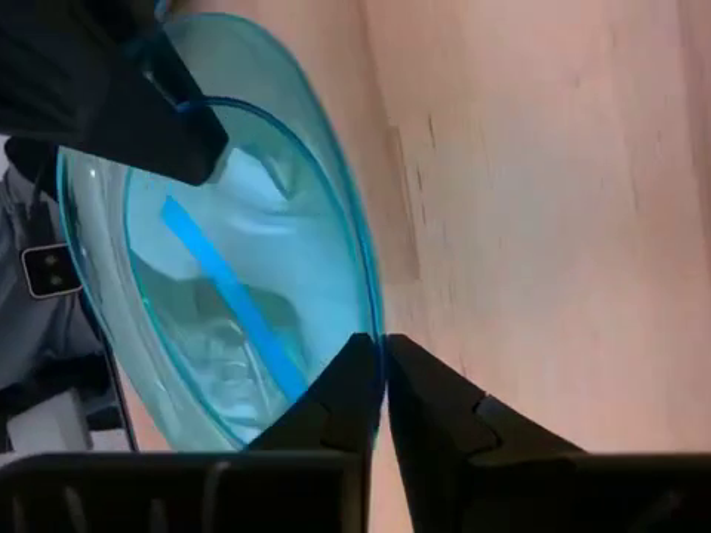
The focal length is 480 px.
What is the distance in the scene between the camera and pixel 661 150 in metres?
0.17

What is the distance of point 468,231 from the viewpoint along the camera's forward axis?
21.6cm

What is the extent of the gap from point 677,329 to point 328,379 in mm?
154

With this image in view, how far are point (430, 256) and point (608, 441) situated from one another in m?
0.11

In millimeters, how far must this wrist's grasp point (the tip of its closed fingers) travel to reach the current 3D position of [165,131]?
94

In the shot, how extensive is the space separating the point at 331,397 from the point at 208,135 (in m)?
0.12

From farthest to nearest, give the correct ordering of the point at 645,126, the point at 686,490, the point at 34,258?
the point at 34,258, the point at 645,126, the point at 686,490

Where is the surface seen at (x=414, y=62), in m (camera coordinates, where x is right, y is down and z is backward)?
(0.026, -0.092, -0.217)

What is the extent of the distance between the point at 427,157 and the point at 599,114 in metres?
0.07

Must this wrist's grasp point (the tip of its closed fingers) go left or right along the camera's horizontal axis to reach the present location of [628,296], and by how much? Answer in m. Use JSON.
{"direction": "right", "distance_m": 0.096}

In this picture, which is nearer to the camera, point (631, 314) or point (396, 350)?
point (396, 350)

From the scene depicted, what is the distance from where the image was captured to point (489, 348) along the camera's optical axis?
22.0 centimetres

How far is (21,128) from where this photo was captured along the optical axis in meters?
0.13

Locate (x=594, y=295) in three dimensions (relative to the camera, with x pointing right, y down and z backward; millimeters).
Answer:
(93, 11, -190)

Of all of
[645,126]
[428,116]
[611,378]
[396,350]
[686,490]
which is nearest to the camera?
[686,490]

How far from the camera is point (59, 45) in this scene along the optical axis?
0.12 metres

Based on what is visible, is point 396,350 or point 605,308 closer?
point 396,350

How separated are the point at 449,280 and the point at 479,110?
0.08 metres

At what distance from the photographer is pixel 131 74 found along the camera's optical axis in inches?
5.05

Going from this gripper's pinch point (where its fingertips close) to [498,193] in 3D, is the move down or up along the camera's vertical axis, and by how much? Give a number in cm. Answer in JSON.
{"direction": "up", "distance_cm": 5.0}

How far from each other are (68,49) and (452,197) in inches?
6.06

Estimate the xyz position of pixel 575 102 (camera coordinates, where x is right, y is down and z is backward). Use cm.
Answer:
(8.2, -6.1, -18.1)

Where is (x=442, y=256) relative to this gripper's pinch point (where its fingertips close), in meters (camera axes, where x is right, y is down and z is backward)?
(0.033, -0.024, -0.116)

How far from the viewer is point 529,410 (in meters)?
0.21

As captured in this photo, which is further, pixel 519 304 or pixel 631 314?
pixel 519 304

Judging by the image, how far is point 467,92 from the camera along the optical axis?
205 mm

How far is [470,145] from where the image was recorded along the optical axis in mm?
208
